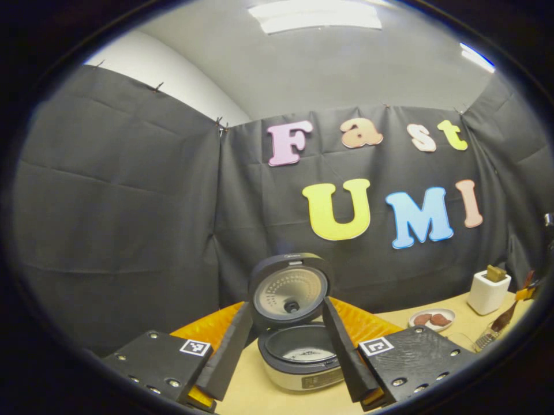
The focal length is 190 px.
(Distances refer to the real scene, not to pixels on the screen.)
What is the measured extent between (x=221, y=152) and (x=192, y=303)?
44.11 inches

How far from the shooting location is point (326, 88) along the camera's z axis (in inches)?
85.13

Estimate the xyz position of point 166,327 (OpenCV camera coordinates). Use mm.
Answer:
(-532, 632, 566)

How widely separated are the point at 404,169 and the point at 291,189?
0.67 metres

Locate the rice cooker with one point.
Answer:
(301,357)

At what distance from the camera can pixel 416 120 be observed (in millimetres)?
868

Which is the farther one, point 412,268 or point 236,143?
point 236,143

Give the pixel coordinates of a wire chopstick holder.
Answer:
[485, 340]

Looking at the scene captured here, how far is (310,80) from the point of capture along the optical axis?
2039 millimetres

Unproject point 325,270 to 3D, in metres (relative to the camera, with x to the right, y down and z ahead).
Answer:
(0.127, 0.188, 0.448)

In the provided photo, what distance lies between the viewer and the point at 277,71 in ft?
6.23

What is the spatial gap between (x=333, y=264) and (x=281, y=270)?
0.53 m

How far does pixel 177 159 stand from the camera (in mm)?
911

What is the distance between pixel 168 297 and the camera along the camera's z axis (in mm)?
655

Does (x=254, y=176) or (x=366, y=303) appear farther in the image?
(x=254, y=176)

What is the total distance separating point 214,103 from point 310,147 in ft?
6.36

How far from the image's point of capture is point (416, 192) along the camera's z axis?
785mm

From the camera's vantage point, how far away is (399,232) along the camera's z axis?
0.77 meters
